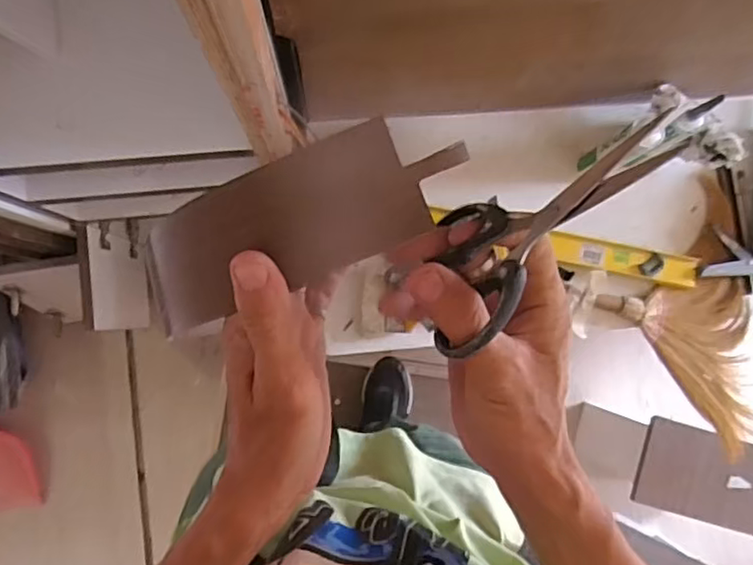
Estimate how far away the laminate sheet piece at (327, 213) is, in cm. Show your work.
Edges: (154, 289), (466, 146)
Physical size ~ 15.9 cm
Size in pixels = sqrt((466 - 154)**2 + (289 - 146)**2) = 343 px
Focal length ~ 610 px
Depth = focal length * physical size / size in pixels = 610 * 15.9 / 343 = 28.3 cm
